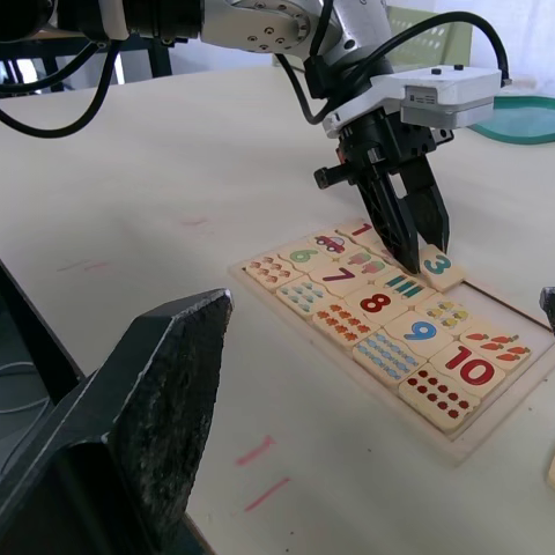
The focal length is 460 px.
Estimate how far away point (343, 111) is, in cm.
29.4
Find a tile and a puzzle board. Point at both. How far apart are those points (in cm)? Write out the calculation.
Tile: at (429, 392), depth ≈ 23.7 cm
Puzzle board: at (434, 343), depth ≈ 26.7 cm
Offset across the image ≈ 2.2 cm
Depth offset = 26.7 - 23.7 = 3.0 cm
Distance = √(offset across the image² + depth offset²) = √(2.2² + 3.0²) = 3.7 cm
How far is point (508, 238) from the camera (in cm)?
38.2
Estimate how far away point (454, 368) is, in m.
0.252
